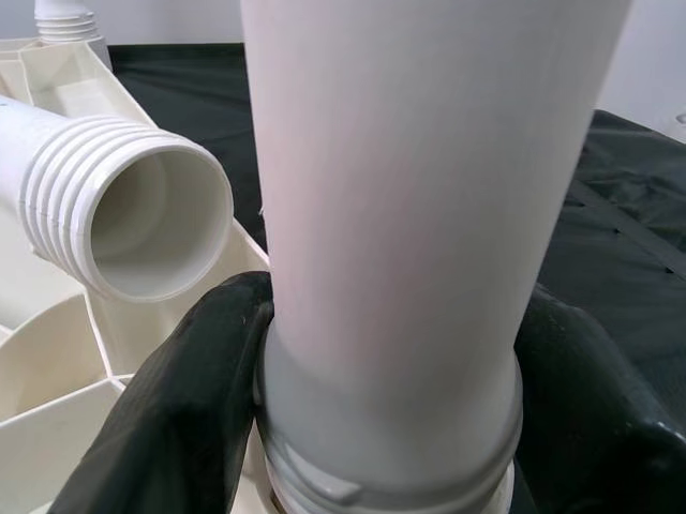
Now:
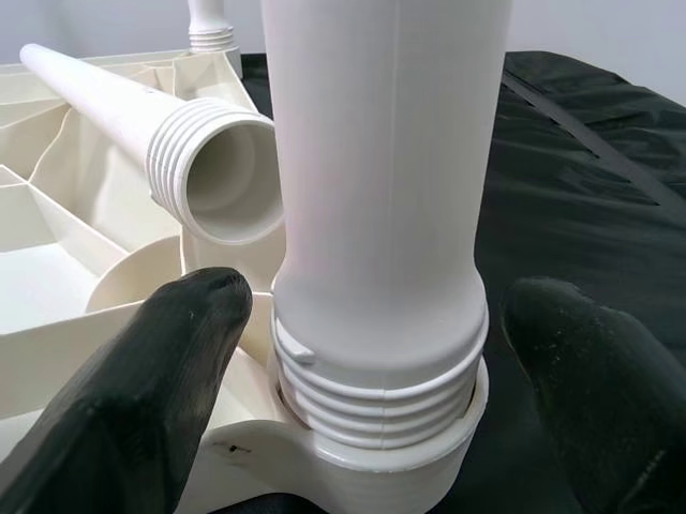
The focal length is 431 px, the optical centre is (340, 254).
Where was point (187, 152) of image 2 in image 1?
[88, 192]
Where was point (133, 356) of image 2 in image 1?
on the gripper
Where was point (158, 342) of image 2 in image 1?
on the gripper
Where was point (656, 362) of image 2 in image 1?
on the gripper
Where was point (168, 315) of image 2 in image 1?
on the gripper
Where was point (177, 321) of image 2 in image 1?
on the gripper
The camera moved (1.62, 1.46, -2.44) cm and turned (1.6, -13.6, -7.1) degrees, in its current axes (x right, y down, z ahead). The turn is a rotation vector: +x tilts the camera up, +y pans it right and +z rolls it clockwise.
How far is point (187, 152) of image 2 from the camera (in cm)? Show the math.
In image 1: (88, 192)
Lens distortion: small
Without the rotation = (88, 192) rotated by (-1.6, 13.6, 7.1) degrees = (219, 188)
Shift in y = 188 − 152 = 36 px
Pixels from centre = 188 − 254 = -66 px
Depth = (focal length × move down − pixels from centre × move ahead) / shift = (431 × 1.46 − (-66) × (-2.44)) / 36 = (629.26 − 161.04) / 36 = 468.22 / 36 = 13.0 cm
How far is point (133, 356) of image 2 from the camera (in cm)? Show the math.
In image 1: it moves with the camera, so can't triangulate
Depth ≈ 6.0 cm
